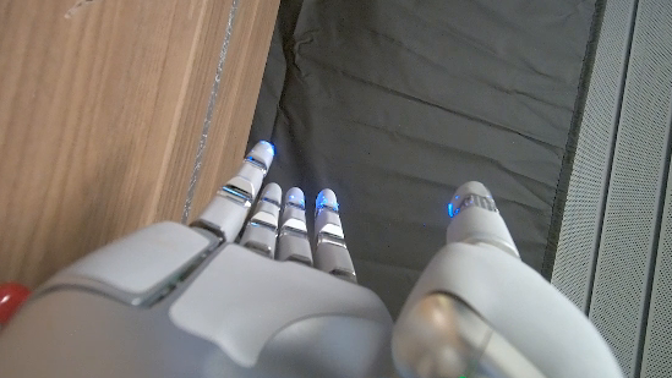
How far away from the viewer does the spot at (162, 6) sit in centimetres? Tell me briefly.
The spot at (162, 6) sits about 20.0cm away.
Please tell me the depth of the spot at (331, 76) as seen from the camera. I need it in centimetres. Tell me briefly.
It's 64.0cm away.
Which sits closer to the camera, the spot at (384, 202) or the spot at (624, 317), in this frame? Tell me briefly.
The spot at (384, 202) is in front.
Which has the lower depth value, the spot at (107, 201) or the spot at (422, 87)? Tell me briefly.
The spot at (107, 201) is closer.
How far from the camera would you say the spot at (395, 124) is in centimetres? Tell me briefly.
I'd estimate 66.3cm.
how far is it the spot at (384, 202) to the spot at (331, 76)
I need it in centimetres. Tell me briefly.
approx 30.0cm
